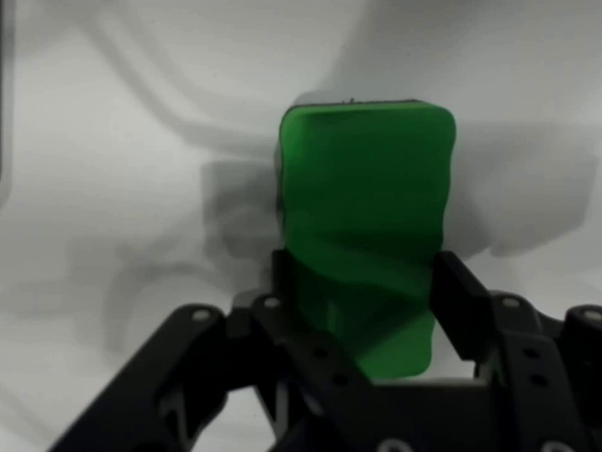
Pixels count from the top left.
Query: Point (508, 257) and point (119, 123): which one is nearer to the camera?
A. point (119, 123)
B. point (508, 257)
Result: A. point (119, 123)
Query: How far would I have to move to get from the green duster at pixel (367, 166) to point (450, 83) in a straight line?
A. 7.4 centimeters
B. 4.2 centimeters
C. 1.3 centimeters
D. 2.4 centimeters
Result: B. 4.2 centimeters
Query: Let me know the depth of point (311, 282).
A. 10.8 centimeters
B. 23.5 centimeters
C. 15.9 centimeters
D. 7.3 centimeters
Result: C. 15.9 centimeters
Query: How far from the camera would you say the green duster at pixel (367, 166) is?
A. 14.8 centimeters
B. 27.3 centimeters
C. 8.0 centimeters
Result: A. 14.8 centimeters
